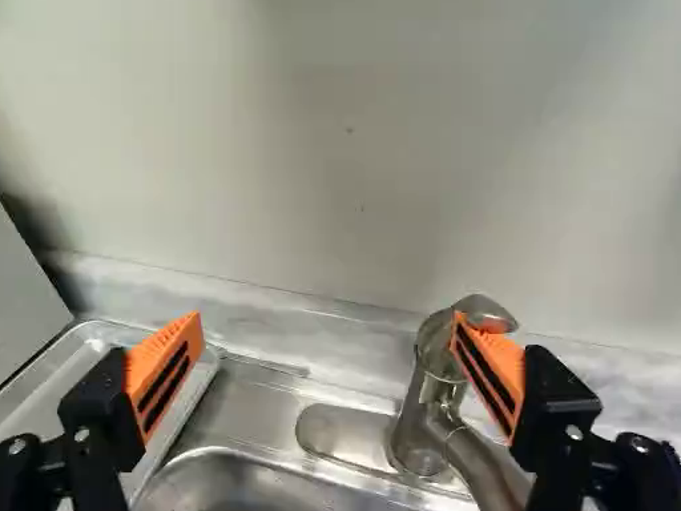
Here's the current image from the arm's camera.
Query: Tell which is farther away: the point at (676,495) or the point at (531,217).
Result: The point at (531,217)
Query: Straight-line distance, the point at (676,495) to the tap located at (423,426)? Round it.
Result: 19 cm
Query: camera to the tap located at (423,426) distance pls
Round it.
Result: 27 cm
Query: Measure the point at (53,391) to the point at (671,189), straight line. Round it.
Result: 67 cm
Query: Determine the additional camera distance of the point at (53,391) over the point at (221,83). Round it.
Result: 11 cm
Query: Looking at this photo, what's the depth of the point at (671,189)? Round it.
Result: 25 cm
